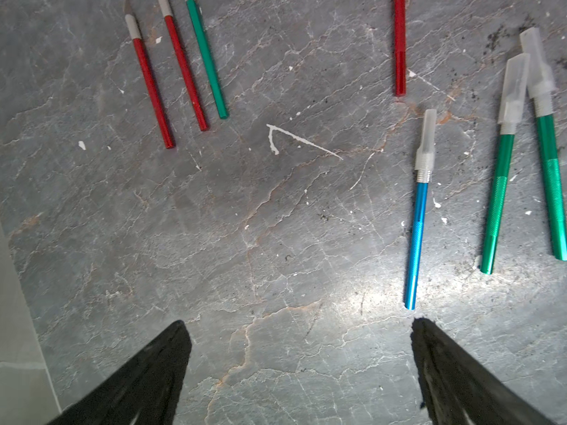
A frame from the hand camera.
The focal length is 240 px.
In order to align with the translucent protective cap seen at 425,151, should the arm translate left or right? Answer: The translucent protective cap seen at 425,151? right.
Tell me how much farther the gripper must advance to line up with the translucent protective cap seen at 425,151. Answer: About 10.6 cm.
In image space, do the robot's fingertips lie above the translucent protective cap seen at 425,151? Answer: No.
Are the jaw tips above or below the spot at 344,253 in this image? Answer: The jaw tips appear below the spot at 344,253 in the image.
